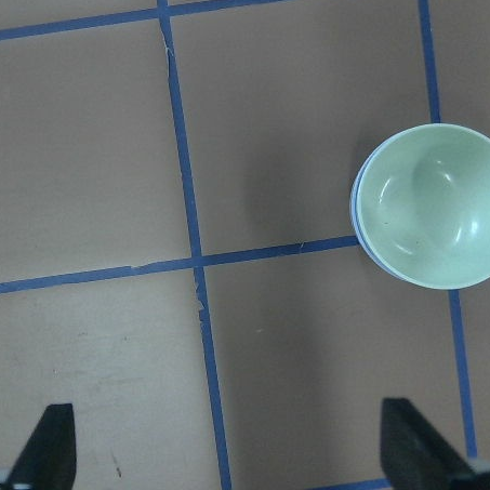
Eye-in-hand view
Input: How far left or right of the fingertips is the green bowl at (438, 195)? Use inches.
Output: About 9 in right, I think.
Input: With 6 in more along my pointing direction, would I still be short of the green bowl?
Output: Yep.
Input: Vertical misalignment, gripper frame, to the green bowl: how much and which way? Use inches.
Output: 2 in up in the wrist view.
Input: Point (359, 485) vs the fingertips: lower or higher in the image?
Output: In the image, point (359, 485) appears lower than the fingertips.
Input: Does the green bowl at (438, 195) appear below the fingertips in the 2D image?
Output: Nope.
